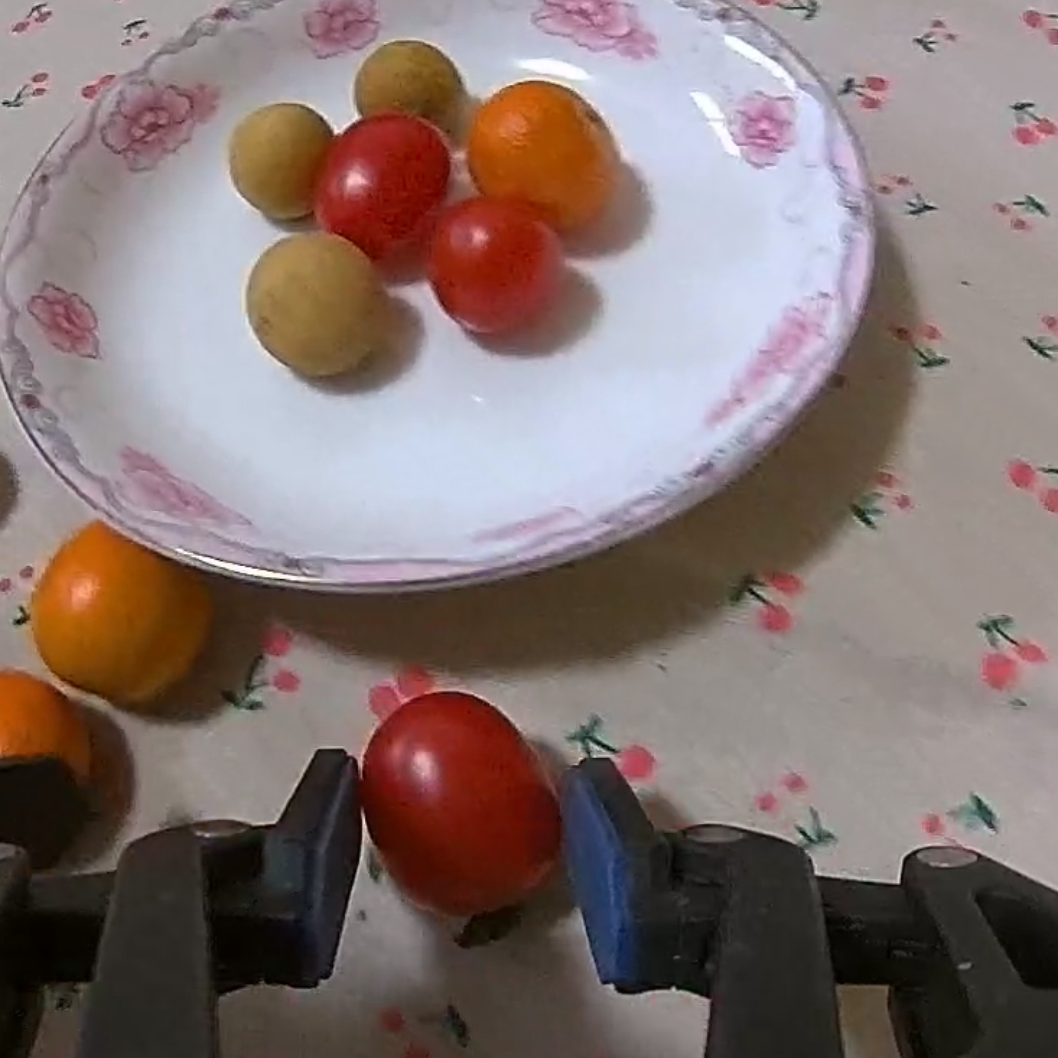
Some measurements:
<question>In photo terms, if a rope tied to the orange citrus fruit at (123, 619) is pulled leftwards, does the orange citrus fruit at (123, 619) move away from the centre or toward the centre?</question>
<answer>away from the centre</answer>
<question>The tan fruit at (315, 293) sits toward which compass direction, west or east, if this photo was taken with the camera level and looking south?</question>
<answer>east</answer>
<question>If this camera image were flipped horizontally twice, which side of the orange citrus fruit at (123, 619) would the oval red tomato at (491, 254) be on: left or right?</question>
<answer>right</answer>
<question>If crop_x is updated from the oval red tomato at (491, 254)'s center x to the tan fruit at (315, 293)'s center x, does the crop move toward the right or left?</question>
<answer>left</answer>
